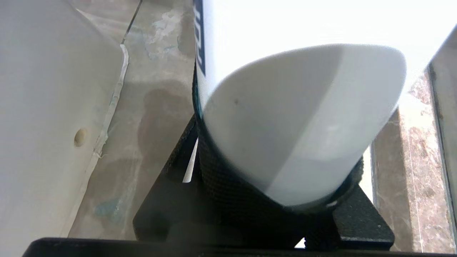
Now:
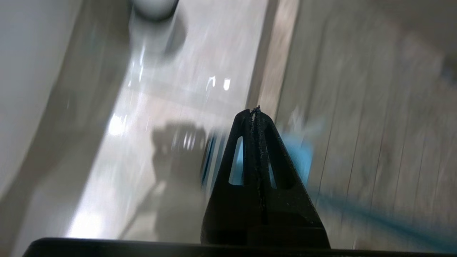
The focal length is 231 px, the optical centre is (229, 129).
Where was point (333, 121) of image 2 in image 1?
out of view
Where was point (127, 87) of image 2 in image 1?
out of view
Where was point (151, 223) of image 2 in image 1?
out of view
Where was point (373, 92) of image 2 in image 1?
out of view
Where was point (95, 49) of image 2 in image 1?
[113, 210]
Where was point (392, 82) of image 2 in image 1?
out of view
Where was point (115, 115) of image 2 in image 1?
out of view
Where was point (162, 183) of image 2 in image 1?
out of view
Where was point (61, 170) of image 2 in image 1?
out of view
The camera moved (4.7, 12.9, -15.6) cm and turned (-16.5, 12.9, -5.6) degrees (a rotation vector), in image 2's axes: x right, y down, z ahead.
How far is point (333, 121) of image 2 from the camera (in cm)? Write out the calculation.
Same point in image 1: out of view, so can't triangulate
Depth ≈ 46.3 cm
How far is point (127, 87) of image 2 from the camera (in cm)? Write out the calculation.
Same point in image 1: out of view, so can't triangulate
Depth ≈ 37.1 cm
